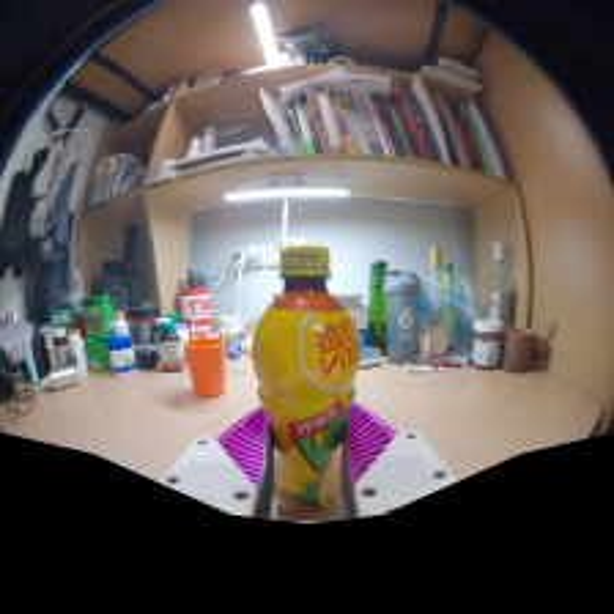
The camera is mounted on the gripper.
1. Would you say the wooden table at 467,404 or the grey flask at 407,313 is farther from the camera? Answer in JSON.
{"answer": "grey flask"}
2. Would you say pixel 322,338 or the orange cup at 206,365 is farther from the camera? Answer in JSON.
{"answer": "orange cup at 206,365"}
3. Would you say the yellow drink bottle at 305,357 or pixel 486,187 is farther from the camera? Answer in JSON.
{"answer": "pixel 486,187"}
